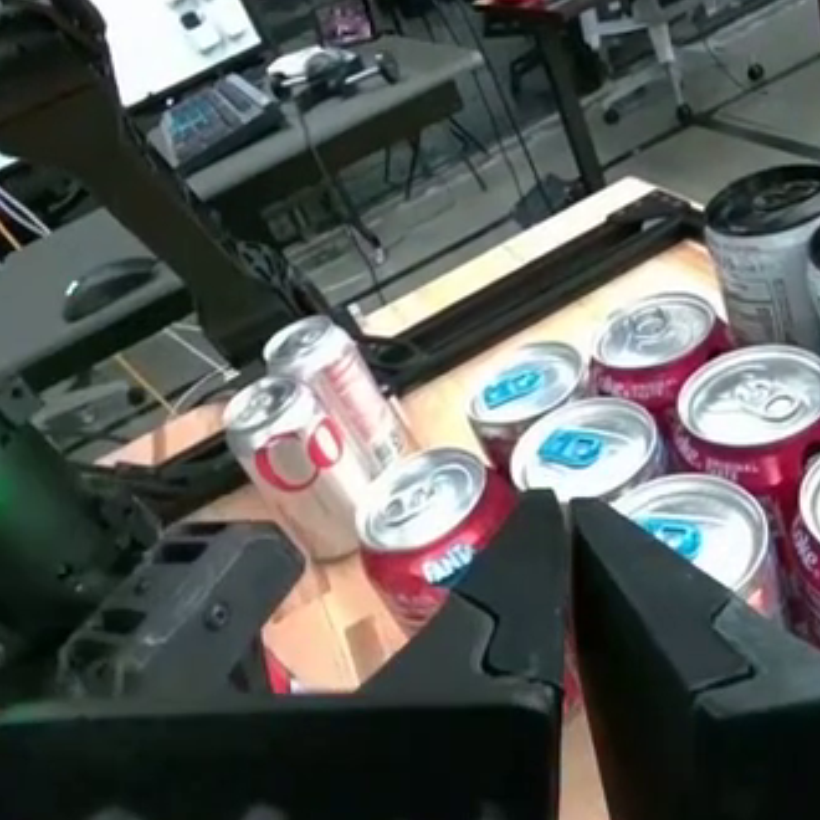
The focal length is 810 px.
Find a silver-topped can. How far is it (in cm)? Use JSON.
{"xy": [535, 381], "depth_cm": 32.4}
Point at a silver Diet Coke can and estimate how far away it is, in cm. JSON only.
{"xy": [309, 351], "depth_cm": 55.2}
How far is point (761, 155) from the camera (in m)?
2.830
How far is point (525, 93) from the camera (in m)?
3.701
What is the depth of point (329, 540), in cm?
55.0
